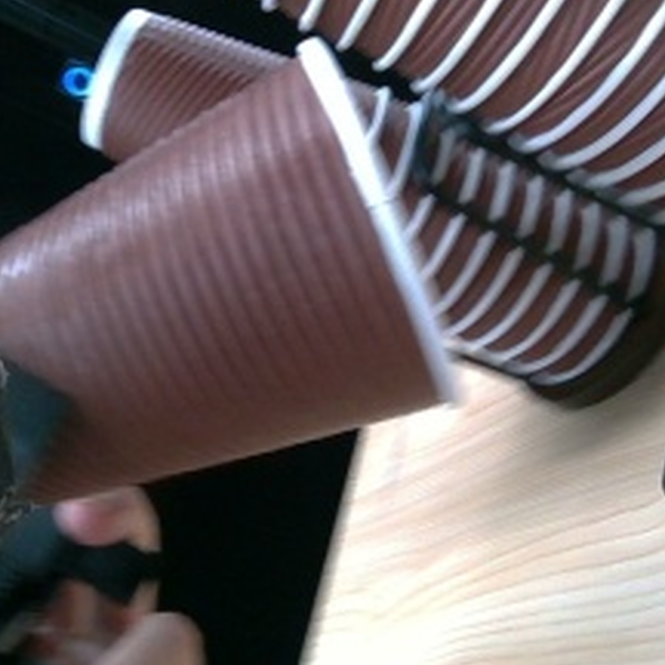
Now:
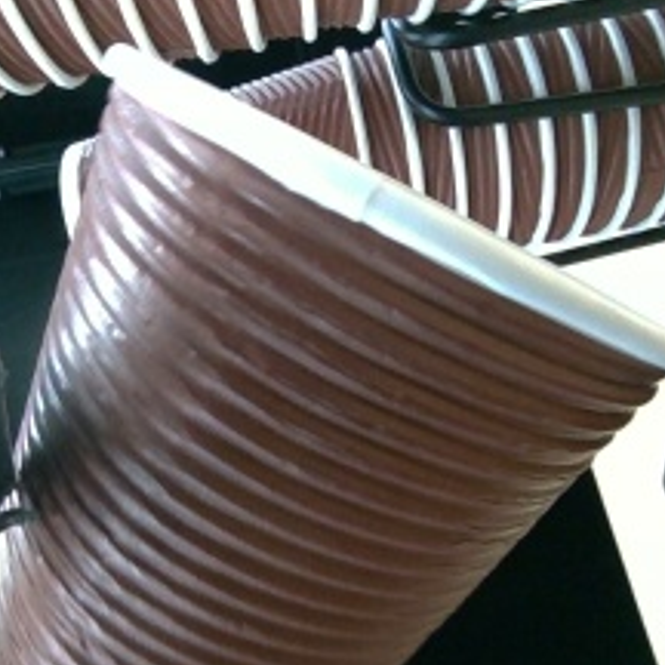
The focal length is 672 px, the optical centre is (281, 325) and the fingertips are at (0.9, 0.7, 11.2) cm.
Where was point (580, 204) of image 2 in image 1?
[473, 309]
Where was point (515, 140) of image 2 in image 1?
[461, 235]
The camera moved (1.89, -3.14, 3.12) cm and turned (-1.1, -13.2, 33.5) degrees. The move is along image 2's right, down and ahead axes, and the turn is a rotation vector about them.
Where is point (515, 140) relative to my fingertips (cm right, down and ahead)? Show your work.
Match in image 1: (461, 235)
Lens distortion: small
With the camera's turn undone = (461, 235) rotated by (1.1, 13.2, -33.5) degrees = (539, 76)
Parallax in y = 76 - 140 = -64 px
Pixels from centre = 76 - 325 = -249 px
Depth = (focal length * move down - pixels from centre * move ahead) / parallax = (672 * (-3.14) - (-249) * 3.12) / (-64) = (-2110.08 - (-776.88)) / (-64) = -1333.2 / (-64) = 20.8 cm
Right of the camera = (x - centre x) * depth / focal length = (515 - 281) * 20.8 / 672 = 7.2 cm
Down from the camera = (y - centre y) * depth / focal length = (140 - 325) * 20.8 / 672 = -5.7 cm
Offset = (right, down, depth) - fingertips = (7.2, -5.7, 20.8) - (0.9, 0.7, 11.2) = (6.3, -6.4, 9.6) cm
Between the fingers? no
